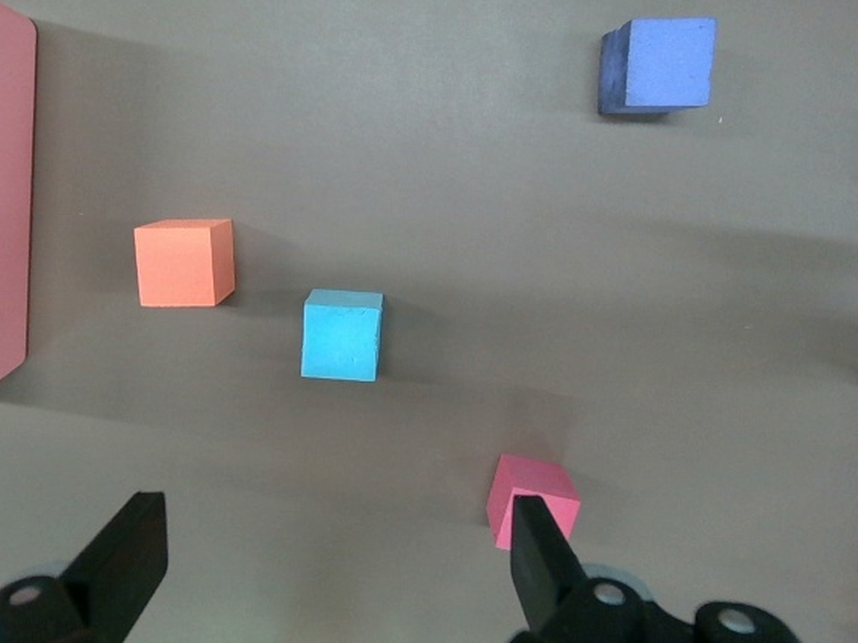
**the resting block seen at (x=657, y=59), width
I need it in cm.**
about 7.6 cm

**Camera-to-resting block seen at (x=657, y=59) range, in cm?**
about 40.9 cm

